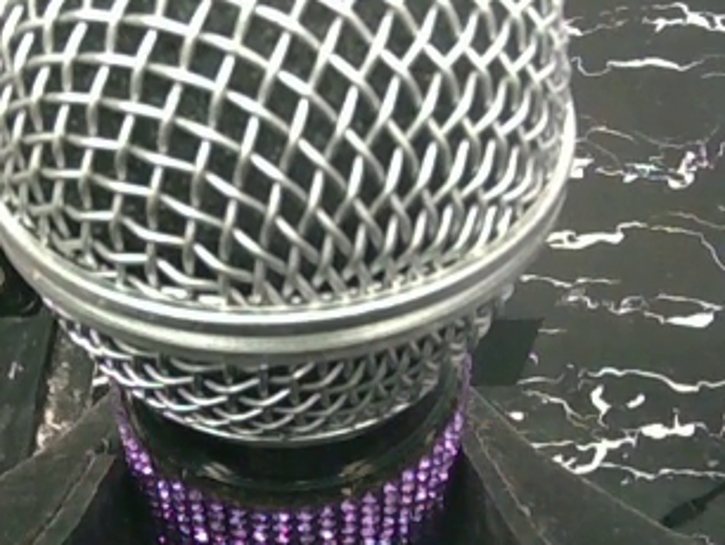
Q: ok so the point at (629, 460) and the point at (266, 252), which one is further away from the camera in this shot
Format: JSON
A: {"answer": "point at (629, 460)"}
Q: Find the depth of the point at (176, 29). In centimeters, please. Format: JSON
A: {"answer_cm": 6.6}
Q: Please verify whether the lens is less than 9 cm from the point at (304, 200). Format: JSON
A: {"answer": true}
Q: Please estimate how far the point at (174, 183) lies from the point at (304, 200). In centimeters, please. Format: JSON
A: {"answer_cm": 1.0}
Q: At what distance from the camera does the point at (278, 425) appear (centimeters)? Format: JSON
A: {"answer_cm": 8.4}
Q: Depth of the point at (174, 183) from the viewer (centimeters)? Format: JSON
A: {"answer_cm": 6.7}
